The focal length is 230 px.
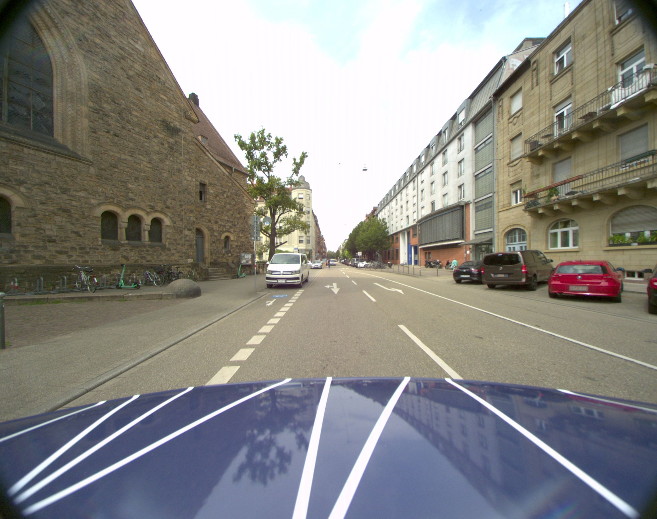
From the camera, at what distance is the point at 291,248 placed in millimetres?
56349

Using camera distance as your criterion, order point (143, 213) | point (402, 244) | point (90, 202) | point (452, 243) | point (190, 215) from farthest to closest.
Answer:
1. point (402, 244)
2. point (452, 243)
3. point (190, 215)
4. point (143, 213)
5. point (90, 202)

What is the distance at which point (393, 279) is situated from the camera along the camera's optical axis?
1986cm

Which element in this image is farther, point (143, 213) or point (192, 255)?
point (192, 255)

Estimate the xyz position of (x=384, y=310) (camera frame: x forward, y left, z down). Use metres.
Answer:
(7.41, -1.77, 1.55)

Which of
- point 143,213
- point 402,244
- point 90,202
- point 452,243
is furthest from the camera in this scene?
point 402,244

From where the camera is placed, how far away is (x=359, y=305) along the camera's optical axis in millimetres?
8312

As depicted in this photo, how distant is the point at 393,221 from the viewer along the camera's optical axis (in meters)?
54.2

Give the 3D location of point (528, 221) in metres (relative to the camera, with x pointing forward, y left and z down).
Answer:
(16.99, -14.66, -2.99)

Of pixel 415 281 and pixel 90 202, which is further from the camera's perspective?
pixel 415 281

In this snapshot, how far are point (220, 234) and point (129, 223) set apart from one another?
6.12 metres

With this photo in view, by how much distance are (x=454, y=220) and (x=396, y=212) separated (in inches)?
1029

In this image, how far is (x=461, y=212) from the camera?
25.1 m

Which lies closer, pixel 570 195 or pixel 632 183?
pixel 632 183

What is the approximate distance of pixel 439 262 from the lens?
29941 millimetres

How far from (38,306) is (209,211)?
1157 cm

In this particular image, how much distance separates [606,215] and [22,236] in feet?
86.1

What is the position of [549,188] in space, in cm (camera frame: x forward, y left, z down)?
(1373, -1307, -440)

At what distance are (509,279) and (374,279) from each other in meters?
9.88

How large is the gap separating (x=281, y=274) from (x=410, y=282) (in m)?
10.0

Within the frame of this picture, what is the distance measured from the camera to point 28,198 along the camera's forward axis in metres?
8.95

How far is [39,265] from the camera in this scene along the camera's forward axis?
30.2ft

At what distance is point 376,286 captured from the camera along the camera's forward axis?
46.7 ft
